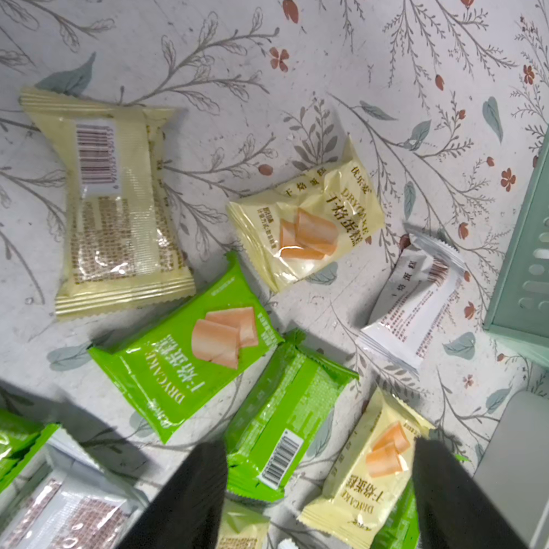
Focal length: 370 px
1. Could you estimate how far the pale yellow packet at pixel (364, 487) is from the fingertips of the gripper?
14.7 centimetres
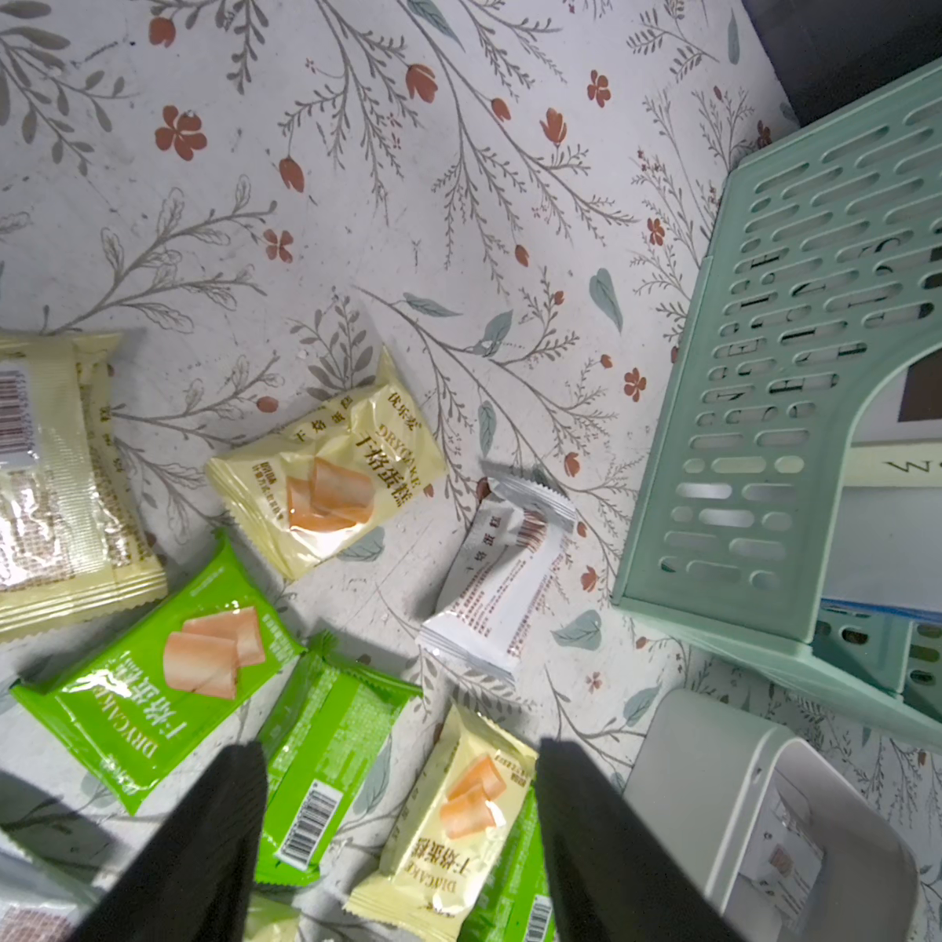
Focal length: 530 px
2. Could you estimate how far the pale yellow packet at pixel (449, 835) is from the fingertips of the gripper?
14.7 centimetres
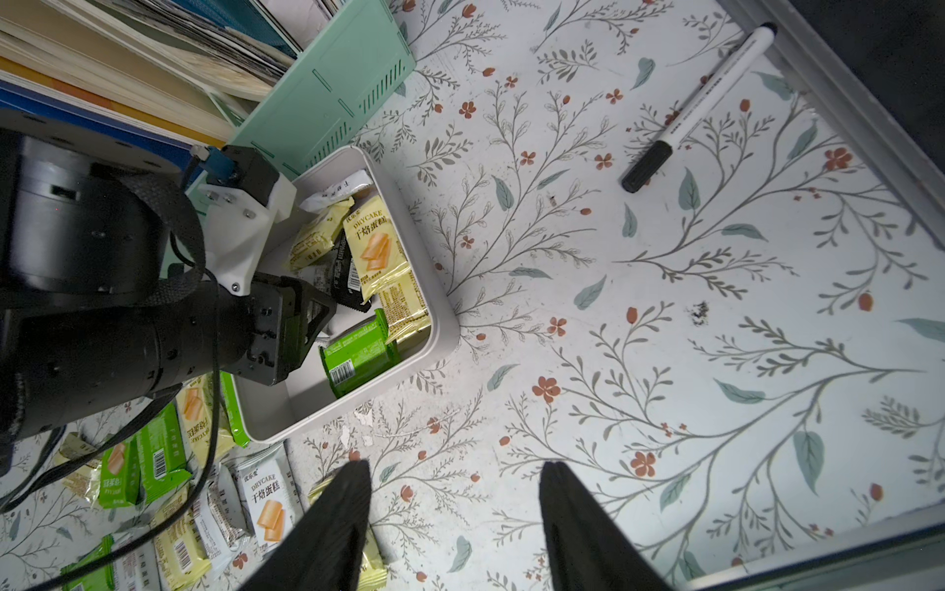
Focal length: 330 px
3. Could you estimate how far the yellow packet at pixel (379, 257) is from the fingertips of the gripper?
20.1 centimetres
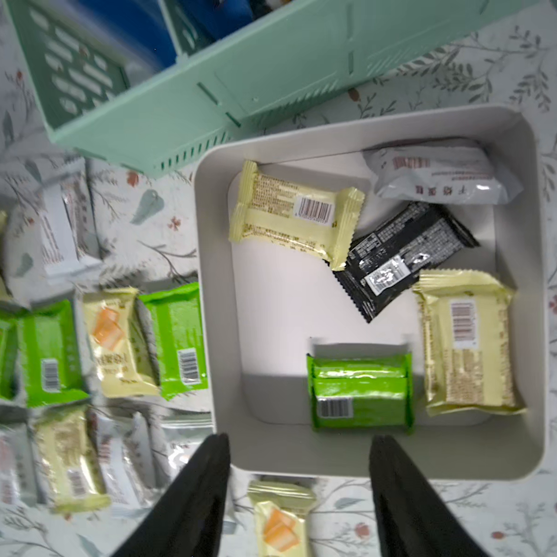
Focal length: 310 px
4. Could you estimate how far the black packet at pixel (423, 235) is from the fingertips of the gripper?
14.9 centimetres
